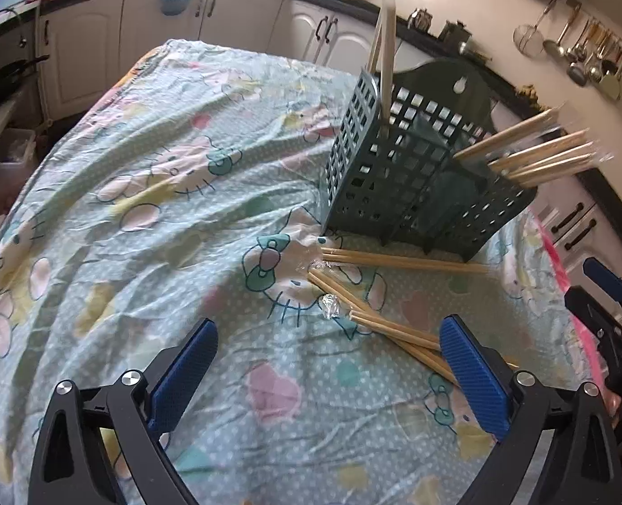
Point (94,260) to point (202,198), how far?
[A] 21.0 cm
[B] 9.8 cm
[B] 9.8 cm
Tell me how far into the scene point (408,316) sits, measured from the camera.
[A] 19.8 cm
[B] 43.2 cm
[A] 19.8 cm
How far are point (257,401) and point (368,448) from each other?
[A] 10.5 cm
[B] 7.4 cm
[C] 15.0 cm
[B] 7.4 cm
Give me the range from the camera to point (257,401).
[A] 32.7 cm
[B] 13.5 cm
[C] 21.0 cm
[B] 13.5 cm
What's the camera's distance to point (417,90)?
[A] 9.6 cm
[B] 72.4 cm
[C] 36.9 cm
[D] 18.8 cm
[D] 18.8 cm
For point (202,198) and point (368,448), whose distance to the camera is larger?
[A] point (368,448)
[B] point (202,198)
[B] point (202,198)
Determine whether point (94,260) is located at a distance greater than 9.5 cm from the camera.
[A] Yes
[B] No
[A] Yes
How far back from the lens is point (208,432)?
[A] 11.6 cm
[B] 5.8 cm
[A] 11.6 cm
